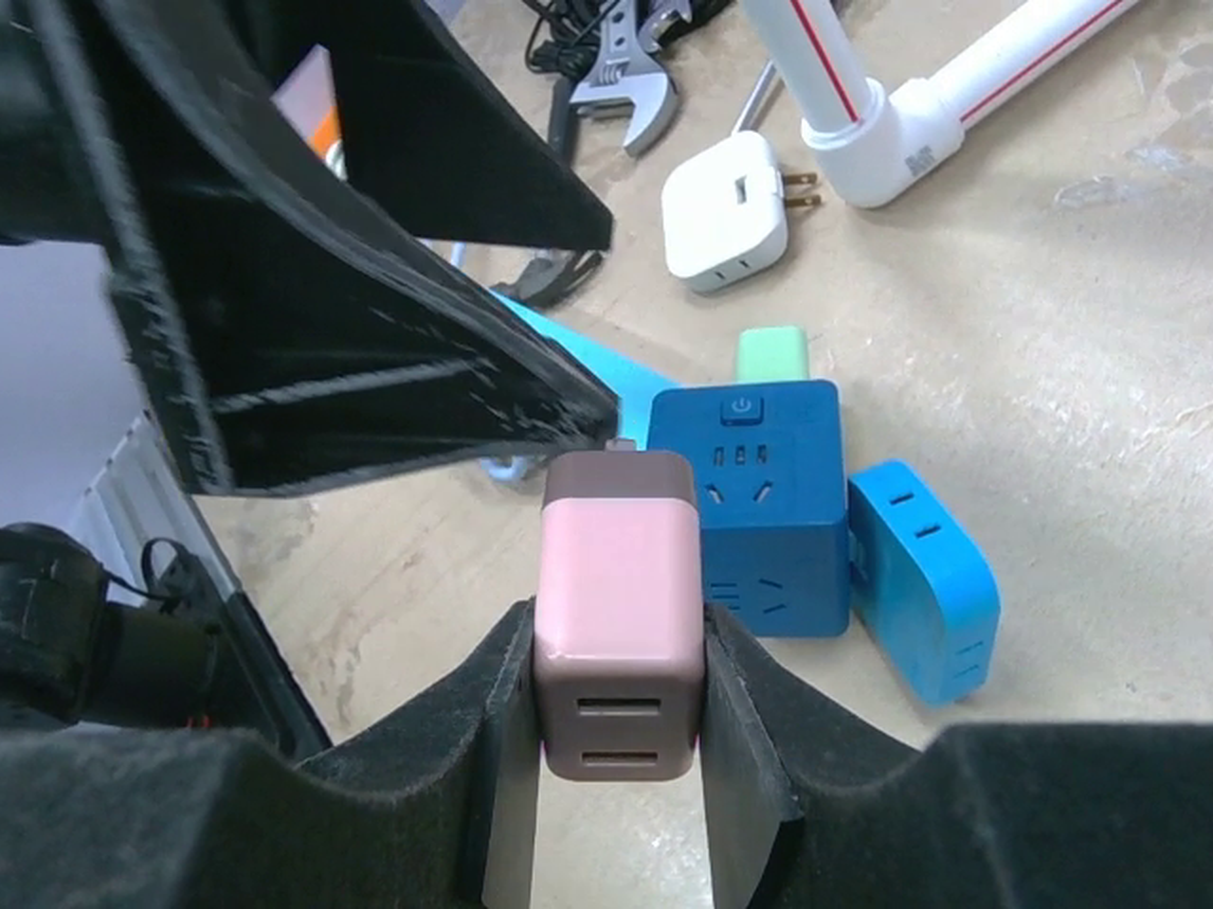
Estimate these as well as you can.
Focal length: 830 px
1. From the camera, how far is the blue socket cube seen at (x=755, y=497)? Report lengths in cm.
~23.5 centimetres.
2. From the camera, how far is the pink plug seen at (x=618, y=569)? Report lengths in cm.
~12.6 centimetres.
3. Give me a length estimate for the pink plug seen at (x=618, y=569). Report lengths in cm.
~5.5 centimetres.
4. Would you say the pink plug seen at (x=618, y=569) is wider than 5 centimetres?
No.
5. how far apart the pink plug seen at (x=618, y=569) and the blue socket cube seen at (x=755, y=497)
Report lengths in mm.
~116 millimetres.
